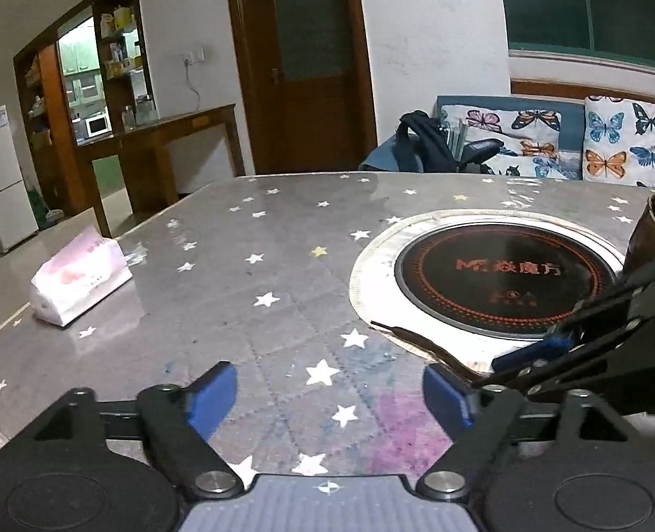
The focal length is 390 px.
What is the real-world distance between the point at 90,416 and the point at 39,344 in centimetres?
37.2

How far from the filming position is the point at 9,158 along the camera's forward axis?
282.2 cm

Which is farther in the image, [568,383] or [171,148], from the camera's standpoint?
[171,148]

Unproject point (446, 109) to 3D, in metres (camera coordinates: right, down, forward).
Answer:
(0.601, -0.791, 1.807)

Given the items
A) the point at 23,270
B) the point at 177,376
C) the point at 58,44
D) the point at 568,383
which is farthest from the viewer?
the point at 58,44

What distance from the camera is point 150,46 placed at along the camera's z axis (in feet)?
7.81

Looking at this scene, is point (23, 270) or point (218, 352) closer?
point (218, 352)

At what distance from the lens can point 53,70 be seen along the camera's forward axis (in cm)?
299.4

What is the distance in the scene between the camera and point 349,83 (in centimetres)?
227.8

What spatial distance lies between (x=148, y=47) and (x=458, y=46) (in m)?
2.18

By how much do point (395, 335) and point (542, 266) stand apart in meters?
0.19

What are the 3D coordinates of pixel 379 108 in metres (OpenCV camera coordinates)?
(0.297, -0.900, 2.097)

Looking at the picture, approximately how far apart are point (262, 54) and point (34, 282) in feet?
7.94

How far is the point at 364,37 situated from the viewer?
191.6cm

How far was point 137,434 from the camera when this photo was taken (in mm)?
78

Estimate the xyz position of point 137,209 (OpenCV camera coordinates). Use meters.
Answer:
(-1.646, -0.496, 3.102)

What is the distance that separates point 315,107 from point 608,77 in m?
2.02

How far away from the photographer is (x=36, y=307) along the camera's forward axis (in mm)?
365

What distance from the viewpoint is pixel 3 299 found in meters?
2.01

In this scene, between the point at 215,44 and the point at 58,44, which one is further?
the point at 58,44

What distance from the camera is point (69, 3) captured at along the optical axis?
2.36 meters

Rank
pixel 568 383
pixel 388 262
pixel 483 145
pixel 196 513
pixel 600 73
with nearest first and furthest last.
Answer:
pixel 196 513
pixel 568 383
pixel 388 262
pixel 483 145
pixel 600 73

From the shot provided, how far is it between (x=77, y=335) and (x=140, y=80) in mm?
3122
